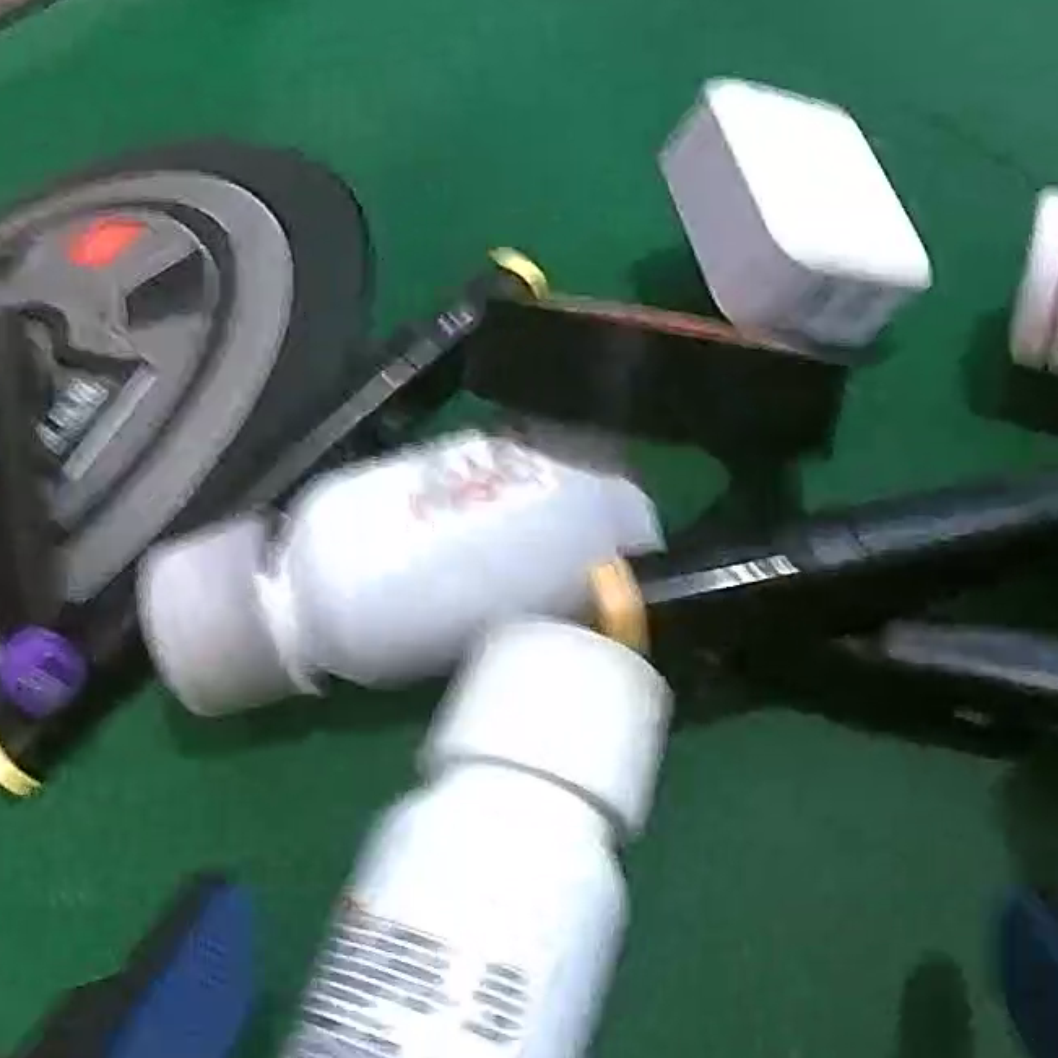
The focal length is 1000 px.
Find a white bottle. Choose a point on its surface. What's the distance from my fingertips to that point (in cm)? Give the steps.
Where the fingertips would meet: at (624, 859), depth ≈ 13.1 cm
White bottle: at (447, 1016), depth ≈ 10.1 cm
Ahead = object depth − fingertip depth = 10.1 − 13.1 = -3.0 cm
Right of the fingertips ≈ -1.9 cm
Down from the fingertips ≈ 1.0 cm
Distance = √(ahead² + right² + down²) = √((-3.0)² + (-1.9)² + 1.0²) = 3.7 cm
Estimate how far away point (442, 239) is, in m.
0.236
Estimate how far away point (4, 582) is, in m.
0.162
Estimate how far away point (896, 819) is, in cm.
14.5
